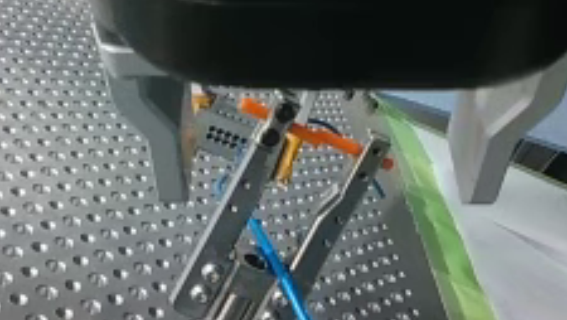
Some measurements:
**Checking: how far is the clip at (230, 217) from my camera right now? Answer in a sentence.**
The clip at (230, 217) has a depth from the camera of 18.5 cm.

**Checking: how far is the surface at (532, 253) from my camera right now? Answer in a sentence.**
The surface at (532, 253) has a depth from the camera of 68.1 cm.

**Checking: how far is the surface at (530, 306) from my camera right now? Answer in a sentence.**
The surface at (530, 306) has a depth from the camera of 57.2 cm.

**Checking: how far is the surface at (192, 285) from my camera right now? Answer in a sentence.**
The surface at (192, 285) has a depth from the camera of 19.1 cm.

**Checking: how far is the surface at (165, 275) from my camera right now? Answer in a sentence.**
The surface at (165, 275) has a depth from the camera of 38.6 cm.

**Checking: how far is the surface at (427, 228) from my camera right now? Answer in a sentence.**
The surface at (427, 228) has a depth from the camera of 59.2 cm.

